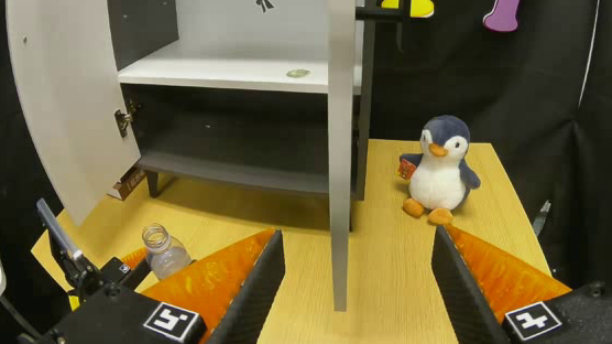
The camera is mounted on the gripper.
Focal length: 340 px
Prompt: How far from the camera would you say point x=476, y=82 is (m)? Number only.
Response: 0.942

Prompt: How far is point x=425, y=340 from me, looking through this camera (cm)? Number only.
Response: 43.3

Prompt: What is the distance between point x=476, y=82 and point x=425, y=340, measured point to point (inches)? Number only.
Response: 35.2

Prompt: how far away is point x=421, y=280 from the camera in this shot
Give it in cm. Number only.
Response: 54.3

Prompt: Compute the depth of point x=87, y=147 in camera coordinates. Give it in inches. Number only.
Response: 21.1

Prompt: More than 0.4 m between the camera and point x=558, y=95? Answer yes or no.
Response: Yes

